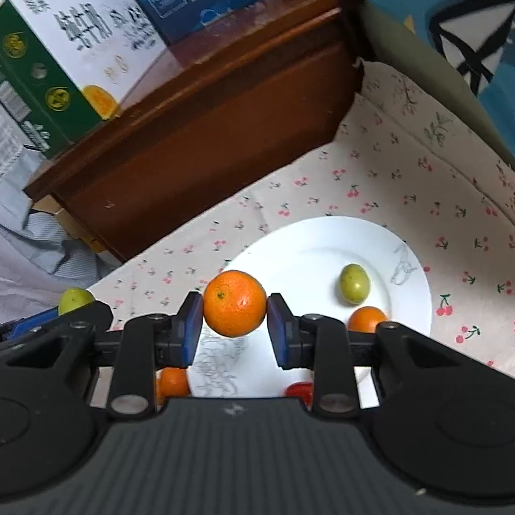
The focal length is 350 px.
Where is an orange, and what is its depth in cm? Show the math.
Position in the image: (235, 309)
Endpoints: (235, 270), (235, 337)
Span in pixels = 337 - 270 = 67 px
Actual span: about 2.8 cm
Depth = focal length * actual span / span in pixels = 350 * 2.8 / 67 = 14.6 cm
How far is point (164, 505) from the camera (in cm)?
3.4
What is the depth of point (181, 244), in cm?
42.5
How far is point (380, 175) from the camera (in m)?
0.329
